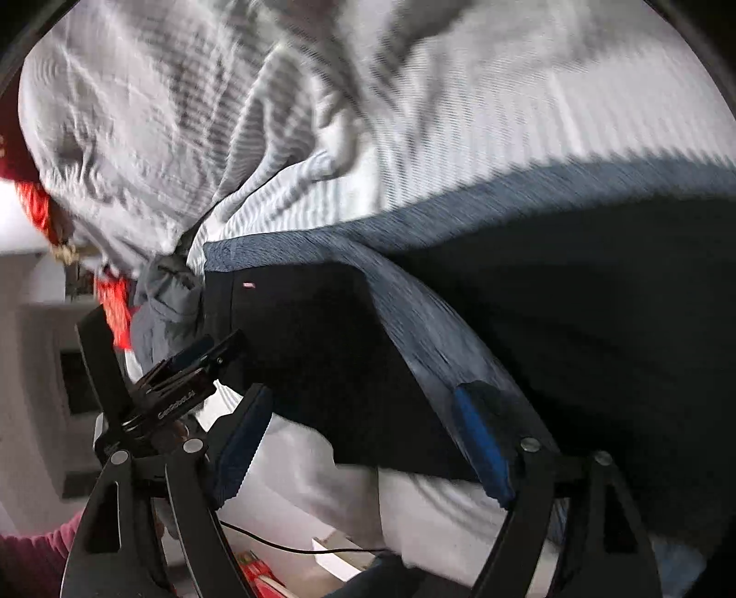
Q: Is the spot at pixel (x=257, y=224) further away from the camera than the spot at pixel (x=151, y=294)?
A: No.
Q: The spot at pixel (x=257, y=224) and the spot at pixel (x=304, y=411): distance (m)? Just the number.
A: 0.219
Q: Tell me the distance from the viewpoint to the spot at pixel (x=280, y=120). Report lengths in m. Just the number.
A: 0.232
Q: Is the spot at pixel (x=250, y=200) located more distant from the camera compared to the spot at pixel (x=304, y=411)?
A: Yes.
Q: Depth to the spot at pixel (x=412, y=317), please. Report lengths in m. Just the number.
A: 0.153
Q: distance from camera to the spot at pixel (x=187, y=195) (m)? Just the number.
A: 0.366
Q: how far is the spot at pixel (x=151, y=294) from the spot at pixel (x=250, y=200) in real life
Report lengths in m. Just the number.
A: 0.260
